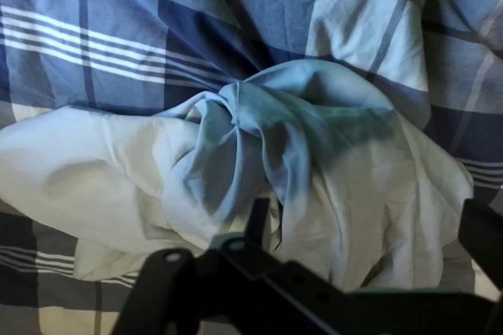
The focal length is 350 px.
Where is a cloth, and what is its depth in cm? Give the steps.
Pixel: (122, 179)
Opposite edges: (17, 123), (468, 197)
Apparent span = √((468 - 17)² + (197 - 123)²) = 457 px
True span ≈ 48.9 cm
Distance = focal length × true span / apparent span = 350 × 48.9 / 457 = 37.5 cm
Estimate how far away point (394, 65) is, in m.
0.351
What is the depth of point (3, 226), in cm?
45.0
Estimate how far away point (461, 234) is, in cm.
15.9
